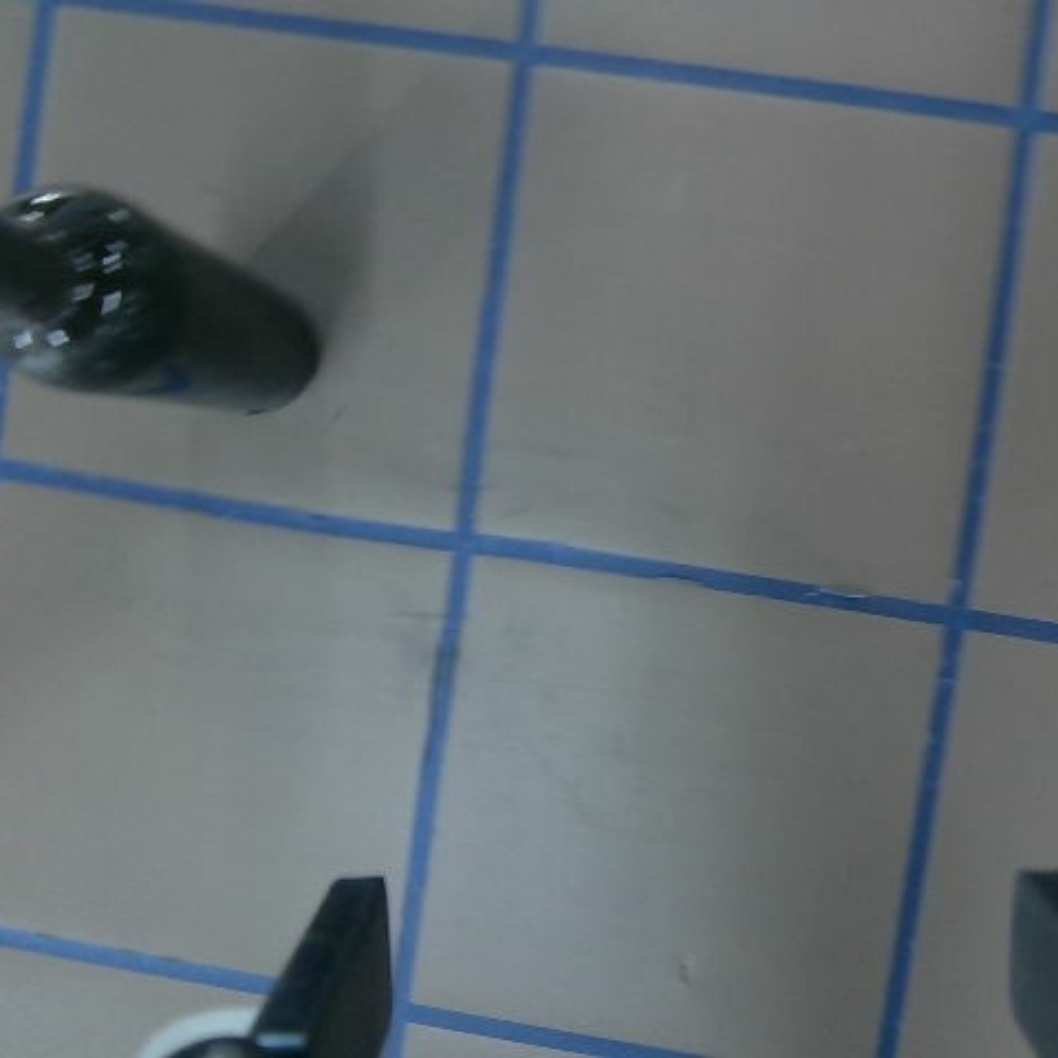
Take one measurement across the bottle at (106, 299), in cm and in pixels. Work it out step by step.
Real size ≈ 6.5 cm
Edges: (94, 392), (120, 202)
Apparent size = √((120 - 94)² + (392 - 202)²) = 192 px
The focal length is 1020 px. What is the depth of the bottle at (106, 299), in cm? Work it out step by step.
Depth = focal length × real size / apparent size = 1020 × 6.5 / 192 = 34.5 cm
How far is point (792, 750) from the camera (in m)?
0.494
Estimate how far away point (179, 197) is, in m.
0.499
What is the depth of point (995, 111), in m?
0.480
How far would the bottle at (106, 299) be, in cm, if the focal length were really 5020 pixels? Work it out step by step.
Depth = focal length × real size / apparent size = 5020 × 6.5 / 192 = 169.9 cm
